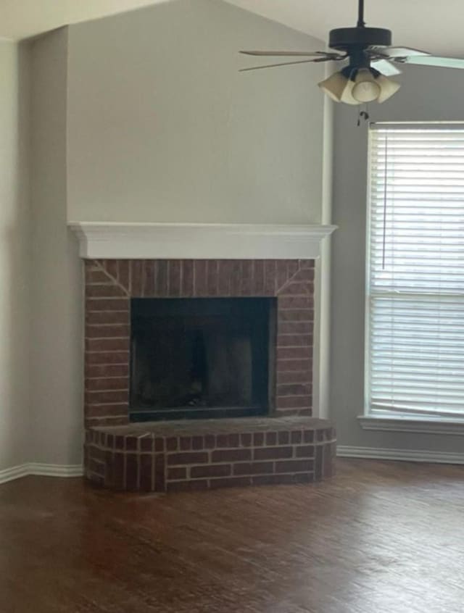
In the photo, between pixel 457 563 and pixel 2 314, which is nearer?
pixel 457 563

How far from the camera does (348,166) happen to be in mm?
6066

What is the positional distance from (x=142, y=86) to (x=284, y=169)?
96 centimetres

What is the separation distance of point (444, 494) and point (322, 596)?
1739 millimetres

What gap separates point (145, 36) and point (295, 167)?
115 centimetres

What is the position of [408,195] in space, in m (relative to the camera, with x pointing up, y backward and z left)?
(0.68, -6.01, -1.08)

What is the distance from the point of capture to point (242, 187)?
5730mm

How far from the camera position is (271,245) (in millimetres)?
5715

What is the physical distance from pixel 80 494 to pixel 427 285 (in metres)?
2.44

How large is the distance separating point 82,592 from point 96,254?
2186 mm

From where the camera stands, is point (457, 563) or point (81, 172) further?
point (81, 172)

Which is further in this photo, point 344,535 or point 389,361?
point 389,361

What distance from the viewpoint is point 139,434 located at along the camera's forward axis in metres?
5.34

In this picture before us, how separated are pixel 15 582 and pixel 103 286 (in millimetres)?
2043

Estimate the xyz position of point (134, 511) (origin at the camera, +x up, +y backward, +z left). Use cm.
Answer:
(-102, -488, 48)

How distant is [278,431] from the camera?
5.48 m

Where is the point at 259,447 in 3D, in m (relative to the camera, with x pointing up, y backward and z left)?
(-0.78, -5.45, -0.15)

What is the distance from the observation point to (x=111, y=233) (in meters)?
5.41

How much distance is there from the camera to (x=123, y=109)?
216 inches

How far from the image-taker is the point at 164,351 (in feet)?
19.2

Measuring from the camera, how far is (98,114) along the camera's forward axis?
5461 millimetres
